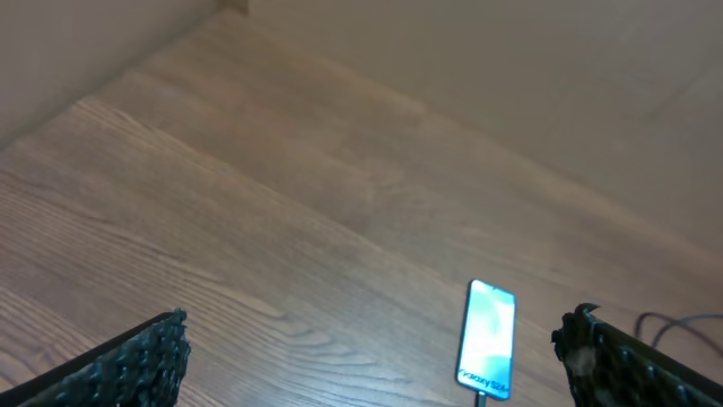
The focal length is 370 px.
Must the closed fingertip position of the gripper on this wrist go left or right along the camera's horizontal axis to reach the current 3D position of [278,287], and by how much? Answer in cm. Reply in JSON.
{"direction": "left", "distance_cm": 11.3}

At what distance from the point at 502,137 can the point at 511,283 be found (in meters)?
0.34

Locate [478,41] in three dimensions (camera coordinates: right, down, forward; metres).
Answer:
(0.211, -0.296, 0.664)

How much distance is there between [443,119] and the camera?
2.557 ft

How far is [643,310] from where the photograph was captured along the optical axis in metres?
0.63

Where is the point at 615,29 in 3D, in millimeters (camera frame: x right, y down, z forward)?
(401, -276, 576)

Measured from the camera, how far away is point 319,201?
0.59 m

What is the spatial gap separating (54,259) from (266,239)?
0.25 m

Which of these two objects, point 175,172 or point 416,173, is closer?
point 175,172

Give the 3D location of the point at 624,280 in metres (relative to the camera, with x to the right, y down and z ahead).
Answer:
(0.473, 0.138, 0.656)

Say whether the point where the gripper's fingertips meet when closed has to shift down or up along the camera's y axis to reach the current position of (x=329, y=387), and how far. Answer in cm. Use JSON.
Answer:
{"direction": "down", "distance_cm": 18.9}

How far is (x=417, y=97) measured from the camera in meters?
0.79

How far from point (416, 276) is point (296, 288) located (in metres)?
0.18

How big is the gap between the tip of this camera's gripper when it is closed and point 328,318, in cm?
41.4

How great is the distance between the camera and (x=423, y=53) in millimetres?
720

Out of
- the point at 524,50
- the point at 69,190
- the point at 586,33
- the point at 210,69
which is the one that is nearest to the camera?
the point at 69,190

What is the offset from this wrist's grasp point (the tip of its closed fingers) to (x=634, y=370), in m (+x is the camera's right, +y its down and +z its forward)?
(0.050, -0.004, -0.030)

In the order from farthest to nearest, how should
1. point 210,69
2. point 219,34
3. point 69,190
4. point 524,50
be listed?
point 219,34 > point 210,69 > point 524,50 > point 69,190

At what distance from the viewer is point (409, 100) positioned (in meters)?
0.79

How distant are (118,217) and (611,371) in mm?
569

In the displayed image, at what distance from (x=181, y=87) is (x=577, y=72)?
27.58 inches

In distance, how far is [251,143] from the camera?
619 millimetres

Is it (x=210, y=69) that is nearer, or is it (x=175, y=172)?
(x=175, y=172)

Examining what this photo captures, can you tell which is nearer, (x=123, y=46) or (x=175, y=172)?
(x=175, y=172)

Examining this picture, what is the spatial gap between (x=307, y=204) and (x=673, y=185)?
711mm

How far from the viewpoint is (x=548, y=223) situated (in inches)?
27.13

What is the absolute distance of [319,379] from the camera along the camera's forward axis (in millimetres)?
446
